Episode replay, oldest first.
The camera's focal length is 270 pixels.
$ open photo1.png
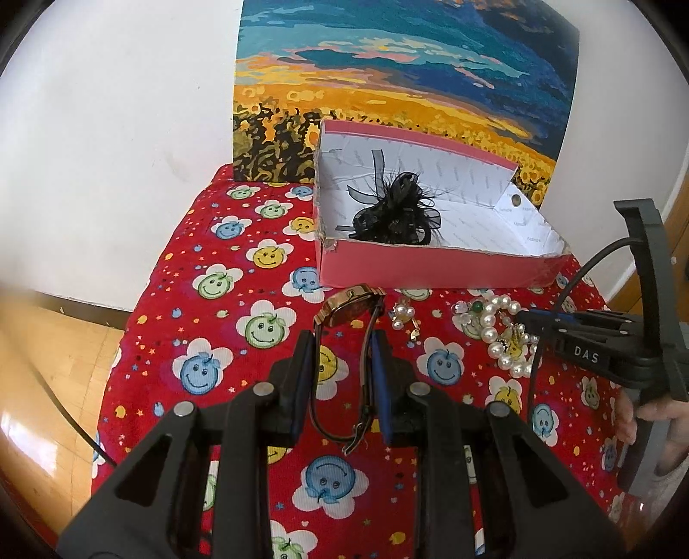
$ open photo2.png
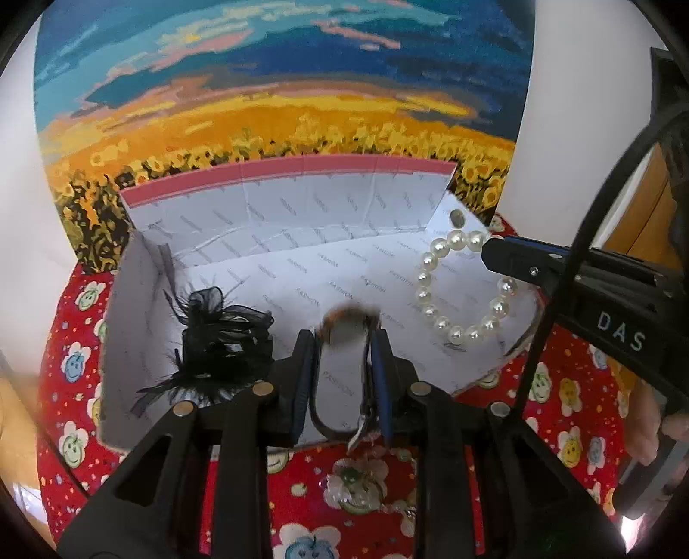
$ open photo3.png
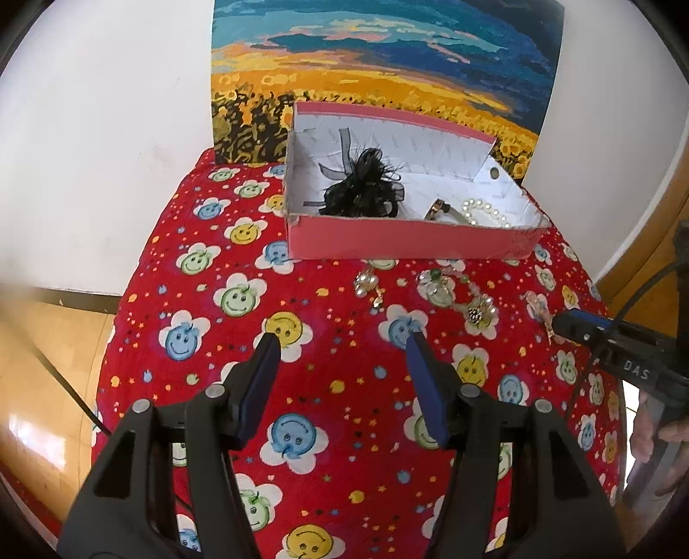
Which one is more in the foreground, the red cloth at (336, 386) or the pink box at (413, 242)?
The red cloth.
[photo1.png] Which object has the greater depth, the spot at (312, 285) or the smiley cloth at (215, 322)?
The farther one is the spot at (312, 285).
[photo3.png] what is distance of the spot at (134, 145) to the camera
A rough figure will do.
It's 31 centimeters away.
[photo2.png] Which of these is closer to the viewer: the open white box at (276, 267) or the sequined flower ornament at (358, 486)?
The sequined flower ornament.
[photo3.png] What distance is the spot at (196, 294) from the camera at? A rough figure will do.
Looks like 18 centimeters.
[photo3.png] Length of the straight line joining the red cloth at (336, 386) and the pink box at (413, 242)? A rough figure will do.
Somewhere around 13 centimeters.
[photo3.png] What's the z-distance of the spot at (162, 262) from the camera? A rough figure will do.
Somewhere near 20 centimeters.
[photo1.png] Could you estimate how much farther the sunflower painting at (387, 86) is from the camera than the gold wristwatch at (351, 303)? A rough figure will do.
That's about 13 centimeters.
